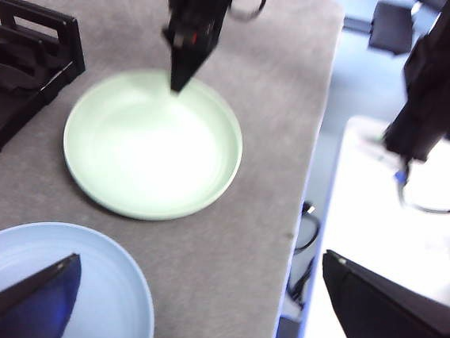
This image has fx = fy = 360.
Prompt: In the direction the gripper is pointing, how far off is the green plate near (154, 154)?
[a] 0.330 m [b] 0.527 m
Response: [a] 0.330 m

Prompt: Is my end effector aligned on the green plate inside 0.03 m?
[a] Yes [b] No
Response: [b] No

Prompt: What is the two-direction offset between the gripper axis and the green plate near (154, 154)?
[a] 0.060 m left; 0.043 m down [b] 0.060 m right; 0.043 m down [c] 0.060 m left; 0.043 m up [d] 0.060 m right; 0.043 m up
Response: [a] 0.060 m left; 0.043 m down

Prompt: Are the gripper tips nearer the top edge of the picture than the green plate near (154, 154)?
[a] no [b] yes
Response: [a] no

